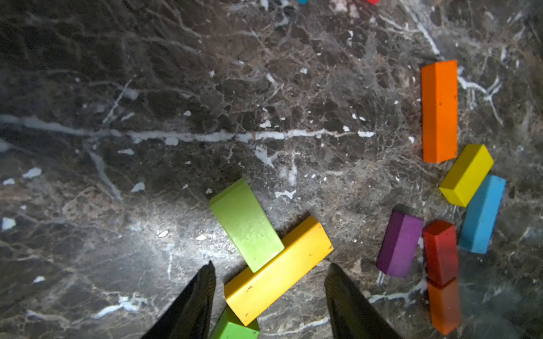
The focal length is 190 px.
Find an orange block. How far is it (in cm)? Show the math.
Position in the image: (440, 80)
Opposite edges: (422, 112), (457, 111)
Apparent size = sqrt((457 - 422)**2 + (112 - 111)**2) = 35 px
Physical size ~ 3.3 cm
Depth = focal length * physical size / apparent size = 190 * 3.3 / 35 = 17.9 cm
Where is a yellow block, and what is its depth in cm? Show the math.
Position in the image: (253, 290)
Opposite edges: (231, 309), (325, 232)
Apparent size = sqrt((325 - 231)**2 + (309 - 232)**2) = 122 px
Physical size ~ 9.0 cm
Depth = focal length * physical size / apparent size = 190 * 9.0 / 122 = 14.0 cm
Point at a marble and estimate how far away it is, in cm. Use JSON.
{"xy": [159, 99], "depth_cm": 12.5}
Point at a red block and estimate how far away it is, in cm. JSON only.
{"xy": [440, 233], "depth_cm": 20.0}
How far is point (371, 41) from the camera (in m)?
0.167
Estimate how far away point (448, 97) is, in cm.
18.2
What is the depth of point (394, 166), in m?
0.191
